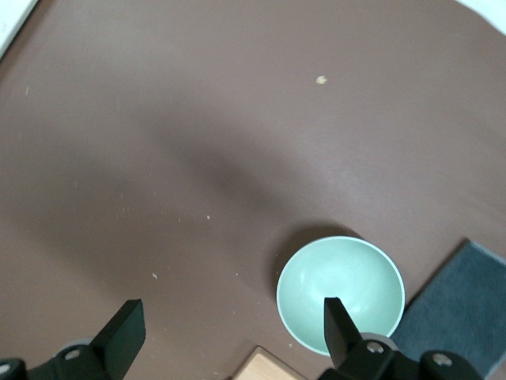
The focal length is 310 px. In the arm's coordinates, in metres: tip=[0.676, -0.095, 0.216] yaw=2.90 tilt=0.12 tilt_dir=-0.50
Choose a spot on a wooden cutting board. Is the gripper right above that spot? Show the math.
Wooden cutting board: at (262, 366)
Where the gripper would land: (264, 224)
Error right in the picture ≈ -0.005 m
Error up in the picture ≈ -0.181 m
Picture right, in the arm's axes = (cos(yaw), sin(yaw)) = (cos(2.90), sin(2.90)) = (-0.971, 0.239)
Picture up, in the arm's axes = (-sin(yaw), cos(yaw)) = (-0.239, -0.971)
Move = error right × picture right + error up × picture up = -0.005 × (-0.971, 0.239) + (-0.181) × (-0.239, -0.971) = (0.048, 0.175) m
Goal = tip + move = (0.676, -0.095) + (0.048, 0.175) = (0.724, 0.080) m
Distance to move = √(0.048² + 0.175²) = 0.181 m
Lined up (within 0.02 m)? 0.181 ≥ 0.02, so no
